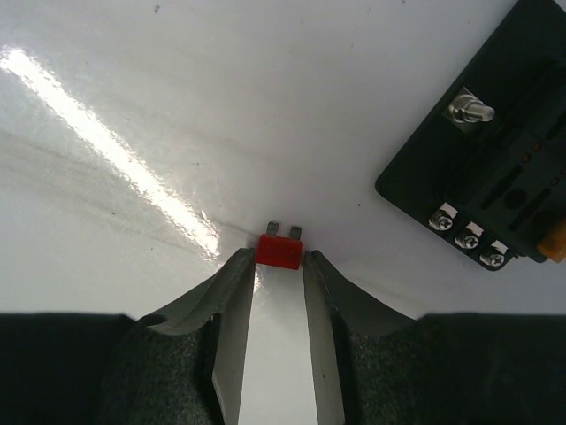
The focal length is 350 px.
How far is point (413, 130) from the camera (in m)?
0.133
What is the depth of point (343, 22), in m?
0.119
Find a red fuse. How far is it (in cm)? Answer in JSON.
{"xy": [276, 251], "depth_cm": 14.5}
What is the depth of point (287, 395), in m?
0.182
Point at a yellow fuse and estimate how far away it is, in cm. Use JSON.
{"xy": [553, 245], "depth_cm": 12.5}
